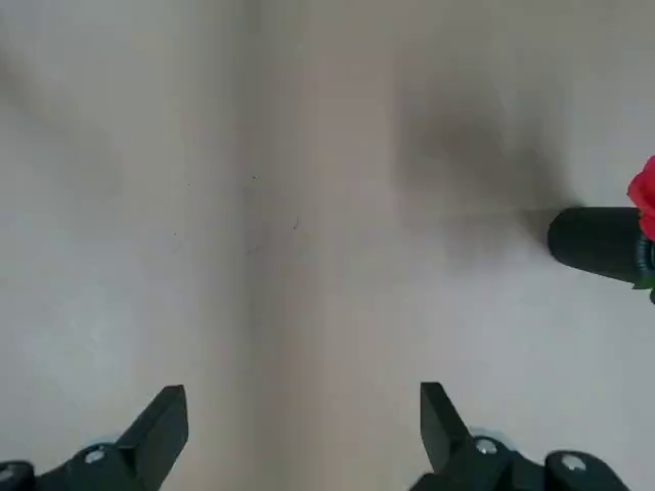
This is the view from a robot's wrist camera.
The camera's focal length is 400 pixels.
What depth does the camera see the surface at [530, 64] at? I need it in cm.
60.9 cm
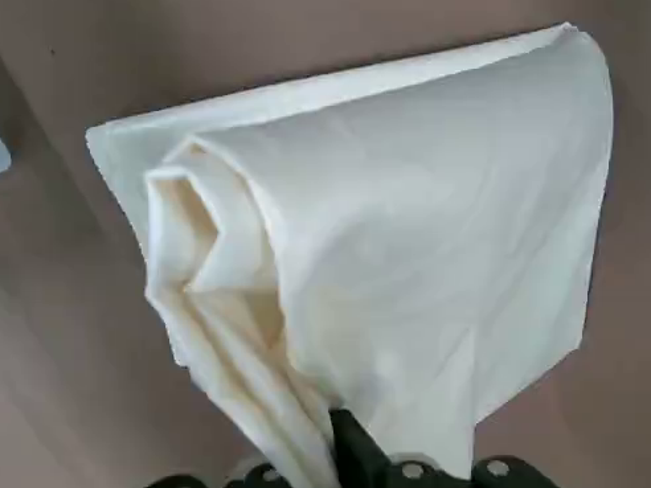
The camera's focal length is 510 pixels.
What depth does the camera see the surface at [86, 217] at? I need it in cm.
46.6 cm
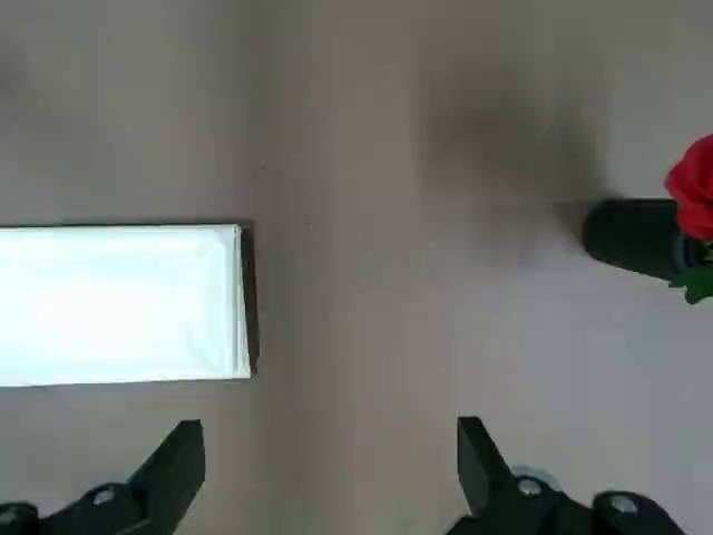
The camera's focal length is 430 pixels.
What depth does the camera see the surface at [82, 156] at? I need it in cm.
61.6 cm
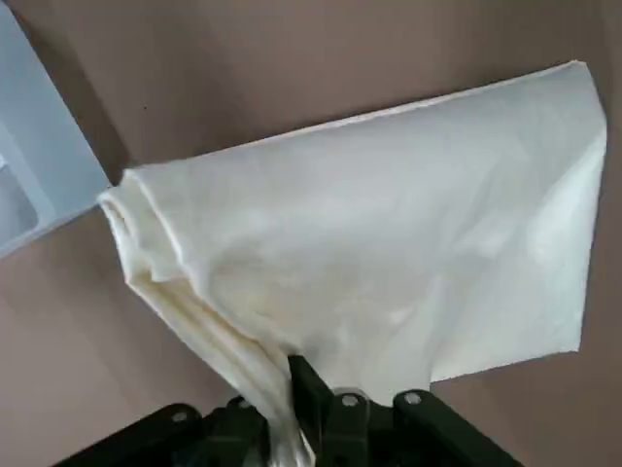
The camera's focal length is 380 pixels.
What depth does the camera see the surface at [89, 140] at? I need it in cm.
41.2 cm
